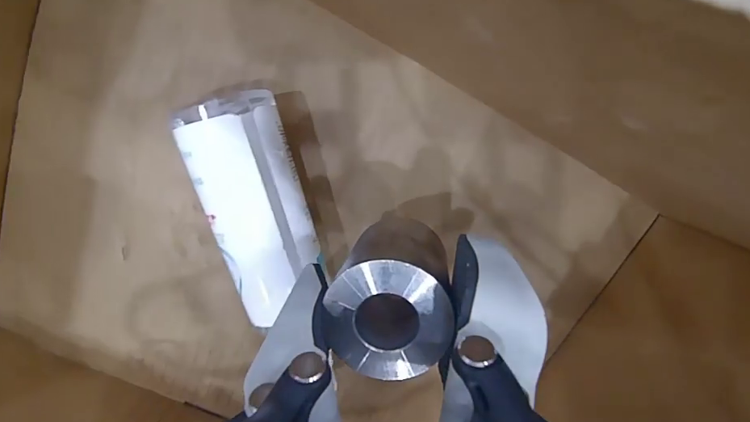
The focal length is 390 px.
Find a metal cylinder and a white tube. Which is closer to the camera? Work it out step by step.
Metal cylinder: at (388, 304), depth: about 10.1 cm
White tube: at (231, 141), depth: about 13.6 cm
Compare the depths: 10.1 < 13.6
Closer to the camera: metal cylinder
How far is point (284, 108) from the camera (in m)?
0.171
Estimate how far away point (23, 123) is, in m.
0.169
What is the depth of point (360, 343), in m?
0.104
